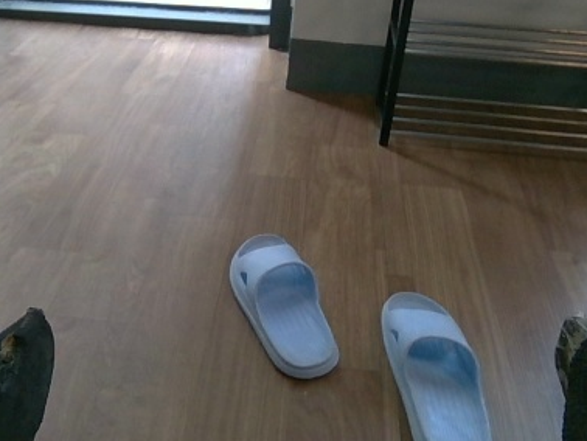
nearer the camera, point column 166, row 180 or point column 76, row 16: point column 166, row 180
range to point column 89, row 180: 103.4 cm
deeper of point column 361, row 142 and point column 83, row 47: point column 83, row 47
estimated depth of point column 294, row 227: 95.7 cm
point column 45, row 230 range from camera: 91.3 cm
